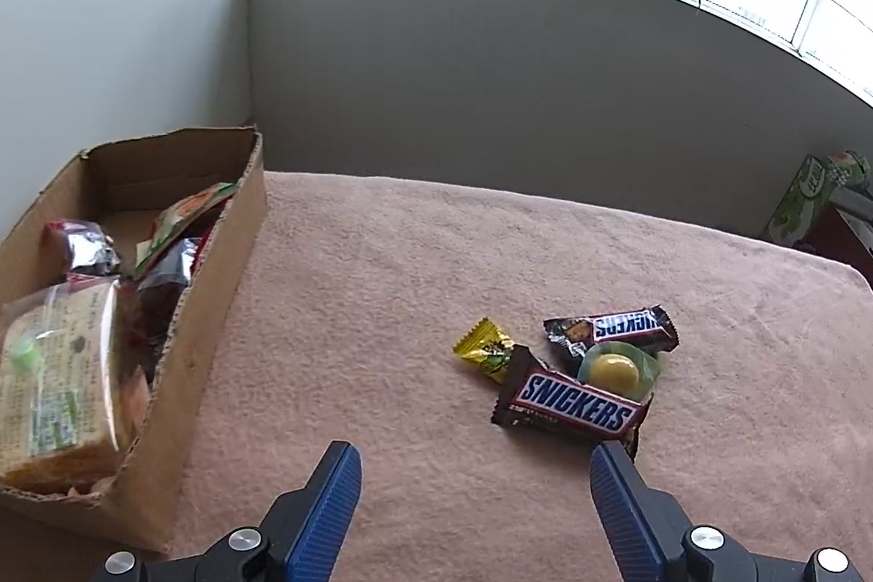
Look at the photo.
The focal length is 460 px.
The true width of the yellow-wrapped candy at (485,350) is 3 cm.
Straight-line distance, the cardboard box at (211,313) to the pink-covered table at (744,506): 30 cm.
